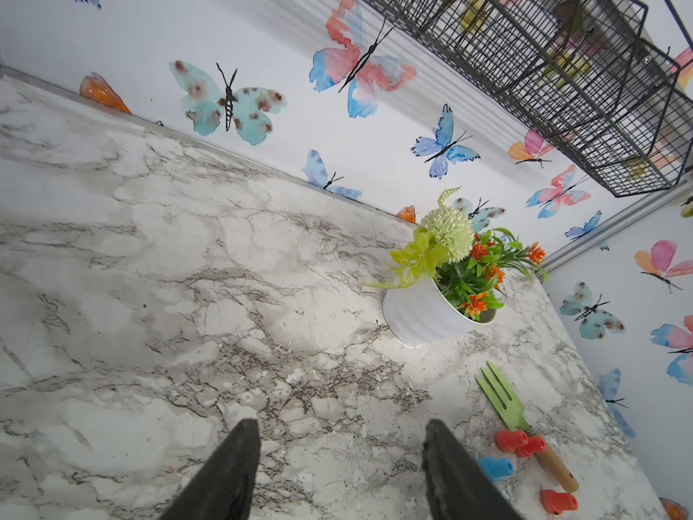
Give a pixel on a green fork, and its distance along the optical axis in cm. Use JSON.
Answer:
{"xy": [503, 401], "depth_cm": 47.5}

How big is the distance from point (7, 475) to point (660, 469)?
1.039m

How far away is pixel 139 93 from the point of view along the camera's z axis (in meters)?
0.388

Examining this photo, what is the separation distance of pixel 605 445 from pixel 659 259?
42.3 centimetres

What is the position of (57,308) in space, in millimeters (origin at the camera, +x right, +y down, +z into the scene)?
(-247, 39, 240)

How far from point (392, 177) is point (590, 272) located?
2.102 ft

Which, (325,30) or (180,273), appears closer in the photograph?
(180,273)

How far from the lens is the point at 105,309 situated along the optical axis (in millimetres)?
258

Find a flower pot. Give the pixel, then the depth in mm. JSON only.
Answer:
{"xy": [425, 315], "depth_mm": 368}

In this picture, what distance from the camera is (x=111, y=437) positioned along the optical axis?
0.216 m

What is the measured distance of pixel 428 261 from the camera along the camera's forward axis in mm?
309

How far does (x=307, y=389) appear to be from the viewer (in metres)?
0.319

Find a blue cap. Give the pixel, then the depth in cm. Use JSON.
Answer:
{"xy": [495, 469], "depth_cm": 36.7}

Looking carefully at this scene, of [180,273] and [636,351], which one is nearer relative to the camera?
[180,273]

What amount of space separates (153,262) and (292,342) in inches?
6.68

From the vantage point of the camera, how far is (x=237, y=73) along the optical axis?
0.391 meters

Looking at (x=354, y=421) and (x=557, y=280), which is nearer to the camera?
(x=354, y=421)

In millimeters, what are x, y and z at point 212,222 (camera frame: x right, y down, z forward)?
(-171, -44, 366)

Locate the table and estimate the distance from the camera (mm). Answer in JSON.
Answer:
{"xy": [120, 269], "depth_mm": 281}

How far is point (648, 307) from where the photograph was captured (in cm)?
69.8

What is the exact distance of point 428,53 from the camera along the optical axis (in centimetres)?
41.2
